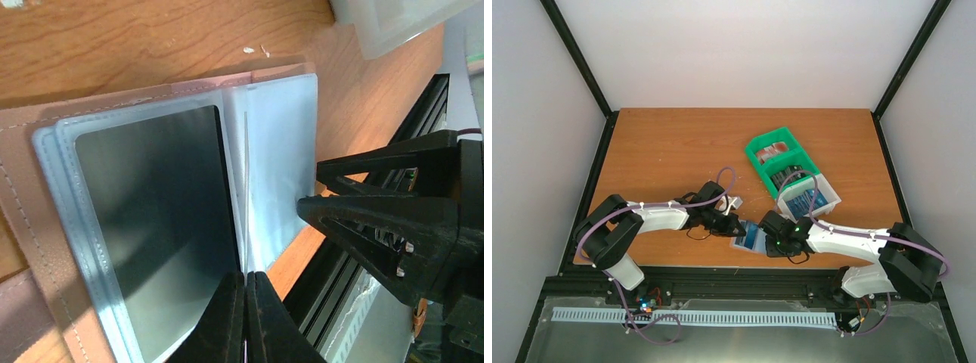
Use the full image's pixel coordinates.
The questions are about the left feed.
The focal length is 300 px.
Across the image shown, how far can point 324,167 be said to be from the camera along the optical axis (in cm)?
19.3

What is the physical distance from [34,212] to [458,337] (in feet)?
0.580

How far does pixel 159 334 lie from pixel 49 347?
4.0cm

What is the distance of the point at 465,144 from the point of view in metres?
0.149

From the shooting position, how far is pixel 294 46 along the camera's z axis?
16.5 cm

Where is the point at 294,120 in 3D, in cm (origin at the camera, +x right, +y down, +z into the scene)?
(2.9, -3.3, 15.8)

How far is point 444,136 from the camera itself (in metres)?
0.158

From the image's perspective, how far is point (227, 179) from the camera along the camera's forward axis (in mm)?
134

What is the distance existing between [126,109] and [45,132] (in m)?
0.025

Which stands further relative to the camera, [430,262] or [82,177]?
[430,262]

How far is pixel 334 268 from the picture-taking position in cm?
25.6

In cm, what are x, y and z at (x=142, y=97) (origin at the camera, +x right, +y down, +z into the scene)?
(-3.4, -2.9, 10.2)

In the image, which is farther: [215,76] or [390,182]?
[390,182]

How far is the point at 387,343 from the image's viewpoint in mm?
448

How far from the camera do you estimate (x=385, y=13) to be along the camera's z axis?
15.8cm

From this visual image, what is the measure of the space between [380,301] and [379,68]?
0.284m

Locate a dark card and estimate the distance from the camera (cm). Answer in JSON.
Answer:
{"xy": [151, 227], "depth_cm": 10.8}

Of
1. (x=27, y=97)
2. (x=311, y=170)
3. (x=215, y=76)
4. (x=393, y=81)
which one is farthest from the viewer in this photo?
(x=393, y=81)
